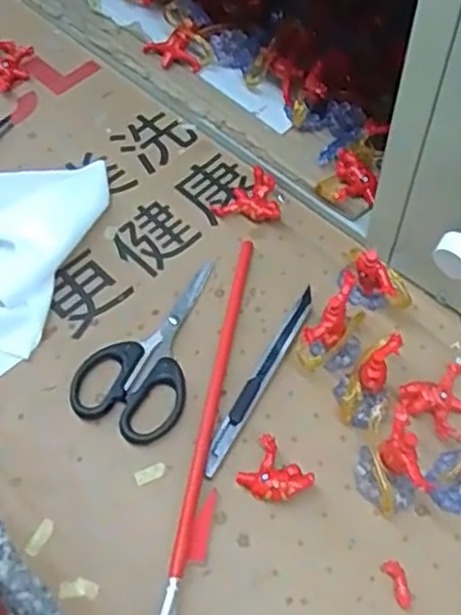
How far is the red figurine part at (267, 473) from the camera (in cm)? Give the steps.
Edges: (259, 438), (311, 486)
True size across the view ≈ 3.9 cm
Size in the image = √((311 − 259)² + (486 − 438)²) = 71 px
Focal length ≈ 710 px
Distance = focal length × true size ÷ size in the image = 710 × 3.9 ÷ 71 = 39.0 cm
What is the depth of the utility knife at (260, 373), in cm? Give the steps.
Edges: (311, 290), (204, 471)
True size across the view ≈ 12.5 cm
Size in the image = √((311 − 204)² + (471 − 290)²) = 210 px
Distance = focal length × true size ÷ size in the image = 710 × 12.5 ÷ 210 = 42.3 cm
